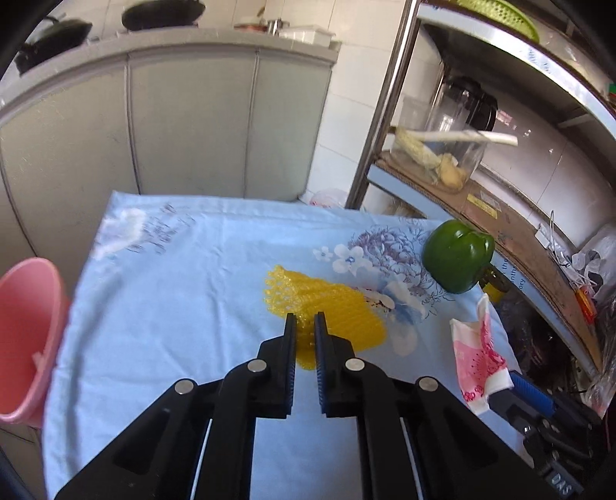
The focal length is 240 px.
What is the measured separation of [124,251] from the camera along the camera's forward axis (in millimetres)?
203

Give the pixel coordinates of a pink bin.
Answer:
(27,339)

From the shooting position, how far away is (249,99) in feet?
2.042

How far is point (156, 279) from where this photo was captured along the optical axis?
0.201 m

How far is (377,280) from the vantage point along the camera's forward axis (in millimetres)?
262

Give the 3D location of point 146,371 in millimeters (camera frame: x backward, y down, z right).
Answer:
(-143, 88, -127)

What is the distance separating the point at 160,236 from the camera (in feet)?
0.753

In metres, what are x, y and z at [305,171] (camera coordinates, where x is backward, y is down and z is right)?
(-1.093, -0.435, -0.003)

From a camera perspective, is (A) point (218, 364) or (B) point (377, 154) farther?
(B) point (377, 154)

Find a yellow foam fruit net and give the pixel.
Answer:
(331, 308)

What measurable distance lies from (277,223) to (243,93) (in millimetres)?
593

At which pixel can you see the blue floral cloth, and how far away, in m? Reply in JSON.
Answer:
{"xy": [185, 292], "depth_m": 0.201}

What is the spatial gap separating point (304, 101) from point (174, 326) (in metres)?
0.920

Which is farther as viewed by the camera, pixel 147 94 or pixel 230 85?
pixel 230 85

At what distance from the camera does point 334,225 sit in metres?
0.289

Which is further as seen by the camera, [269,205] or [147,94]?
[147,94]

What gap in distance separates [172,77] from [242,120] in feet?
0.979

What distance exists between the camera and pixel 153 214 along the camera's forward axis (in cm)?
24.7

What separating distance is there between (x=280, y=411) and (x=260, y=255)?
20.0 centimetres

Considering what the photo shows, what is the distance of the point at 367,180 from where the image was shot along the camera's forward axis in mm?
487
